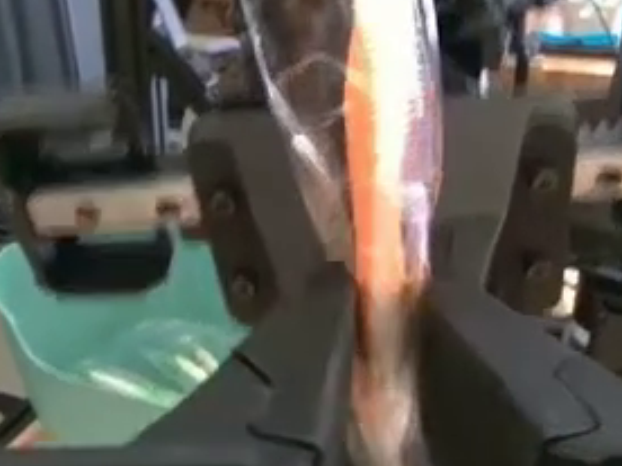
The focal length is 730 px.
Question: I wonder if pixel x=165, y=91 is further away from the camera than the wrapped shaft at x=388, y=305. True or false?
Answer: True.

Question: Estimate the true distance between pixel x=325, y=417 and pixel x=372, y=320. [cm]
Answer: 3.5 cm.

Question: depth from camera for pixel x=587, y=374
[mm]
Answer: 71 mm.

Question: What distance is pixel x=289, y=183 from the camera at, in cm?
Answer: 14.1 cm.

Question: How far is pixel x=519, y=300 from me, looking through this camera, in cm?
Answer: 16.6 cm.

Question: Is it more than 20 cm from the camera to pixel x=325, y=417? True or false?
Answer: False.

